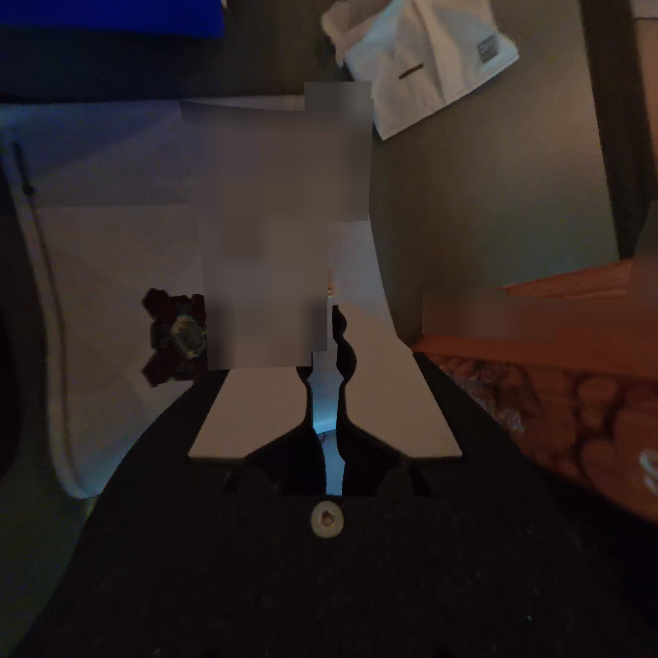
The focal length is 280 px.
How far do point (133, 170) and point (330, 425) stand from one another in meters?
0.171

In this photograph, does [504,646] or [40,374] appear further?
[40,374]

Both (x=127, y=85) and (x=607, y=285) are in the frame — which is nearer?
(x=607, y=285)

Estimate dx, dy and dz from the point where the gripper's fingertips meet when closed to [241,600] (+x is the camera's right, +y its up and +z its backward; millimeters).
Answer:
(-12, -50, 103)

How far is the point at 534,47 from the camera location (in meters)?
0.189

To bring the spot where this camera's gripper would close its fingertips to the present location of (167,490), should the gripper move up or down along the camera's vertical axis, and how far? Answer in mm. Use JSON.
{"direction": "down", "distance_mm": 44}

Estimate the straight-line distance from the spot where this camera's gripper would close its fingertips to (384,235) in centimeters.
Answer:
6.4

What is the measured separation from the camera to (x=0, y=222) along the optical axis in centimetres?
13.2

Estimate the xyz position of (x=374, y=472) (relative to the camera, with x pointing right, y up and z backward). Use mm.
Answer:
(12, -37, -71)

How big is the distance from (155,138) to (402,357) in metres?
0.168

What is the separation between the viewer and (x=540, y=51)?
0.624ft

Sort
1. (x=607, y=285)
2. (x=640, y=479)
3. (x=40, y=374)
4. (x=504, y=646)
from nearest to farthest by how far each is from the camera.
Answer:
(x=504, y=646)
(x=640, y=479)
(x=607, y=285)
(x=40, y=374)

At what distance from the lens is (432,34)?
0.163 m

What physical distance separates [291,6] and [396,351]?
0.685 feet

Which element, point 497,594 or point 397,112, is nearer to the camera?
point 497,594

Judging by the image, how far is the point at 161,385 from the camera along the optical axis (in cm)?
14.1

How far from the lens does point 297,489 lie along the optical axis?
0.154 metres

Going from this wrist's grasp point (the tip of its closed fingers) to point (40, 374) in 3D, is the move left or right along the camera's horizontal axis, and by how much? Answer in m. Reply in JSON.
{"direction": "left", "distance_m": 0.140}

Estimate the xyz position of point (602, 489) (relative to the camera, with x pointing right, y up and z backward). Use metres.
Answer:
(0.066, -0.039, -0.066)

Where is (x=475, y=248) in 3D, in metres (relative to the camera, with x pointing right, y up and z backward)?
(0.096, 0.052, -0.180)

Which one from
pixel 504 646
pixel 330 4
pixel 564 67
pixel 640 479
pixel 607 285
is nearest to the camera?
pixel 504 646

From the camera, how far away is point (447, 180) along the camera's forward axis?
17.7 cm

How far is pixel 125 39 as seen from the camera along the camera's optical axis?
0.143 meters

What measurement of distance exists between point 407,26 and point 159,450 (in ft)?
0.782

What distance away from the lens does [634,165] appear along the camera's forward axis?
8.07 inches

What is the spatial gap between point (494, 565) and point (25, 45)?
0.865ft

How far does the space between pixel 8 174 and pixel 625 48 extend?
1.321 feet
